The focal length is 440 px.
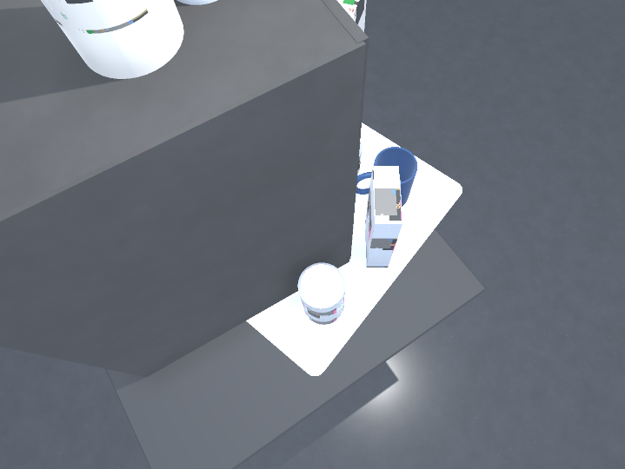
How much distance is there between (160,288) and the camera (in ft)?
1.528

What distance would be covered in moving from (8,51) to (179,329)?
1.239 ft

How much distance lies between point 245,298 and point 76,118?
1.232ft

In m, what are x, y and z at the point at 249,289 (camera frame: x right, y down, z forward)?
(-0.086, 0.075, 0.609)

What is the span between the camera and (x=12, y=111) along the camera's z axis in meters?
0.307

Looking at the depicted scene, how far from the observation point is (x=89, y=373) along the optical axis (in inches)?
62.07

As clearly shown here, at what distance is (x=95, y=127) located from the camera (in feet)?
0.979

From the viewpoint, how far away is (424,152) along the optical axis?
184.8 centimetres

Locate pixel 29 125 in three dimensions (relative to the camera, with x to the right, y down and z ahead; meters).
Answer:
(-0.191, -0.074, 0.302)

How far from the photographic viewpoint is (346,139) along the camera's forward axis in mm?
410

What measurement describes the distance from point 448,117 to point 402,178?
125.7 cm

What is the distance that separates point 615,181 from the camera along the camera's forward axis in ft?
5.748

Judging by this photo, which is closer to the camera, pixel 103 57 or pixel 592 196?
pixel 103 57

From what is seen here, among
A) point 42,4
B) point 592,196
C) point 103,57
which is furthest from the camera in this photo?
point 592,196

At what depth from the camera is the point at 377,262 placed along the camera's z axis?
722 mm

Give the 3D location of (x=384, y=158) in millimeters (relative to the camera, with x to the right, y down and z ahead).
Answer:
(121, -128, 745)

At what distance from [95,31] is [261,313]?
20.52 inches

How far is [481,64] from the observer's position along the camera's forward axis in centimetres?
200.7

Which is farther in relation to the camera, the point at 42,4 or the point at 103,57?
the point at 42,4

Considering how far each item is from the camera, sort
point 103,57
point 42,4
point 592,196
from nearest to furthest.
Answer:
1. point 103,57
2. point 42,4
3. point 592,196

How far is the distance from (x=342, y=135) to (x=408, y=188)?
0.352 m

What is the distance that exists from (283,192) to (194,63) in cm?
15.2
